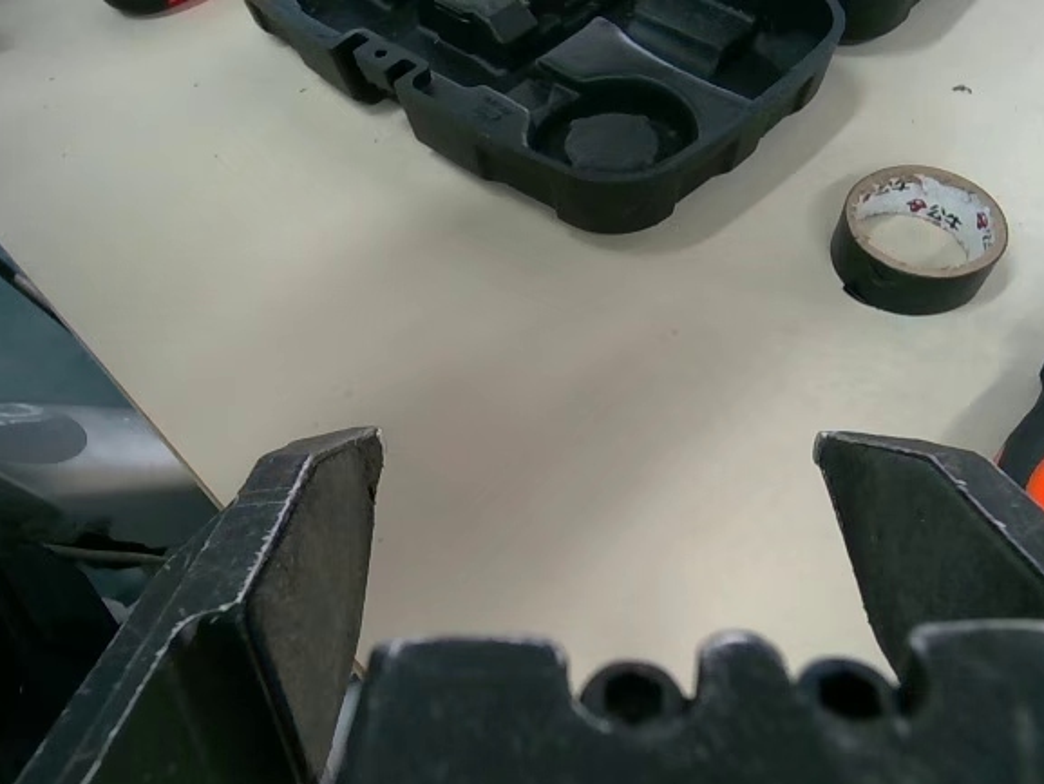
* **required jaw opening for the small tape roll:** 5.1 centimeters
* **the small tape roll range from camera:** 25.3 centimeters
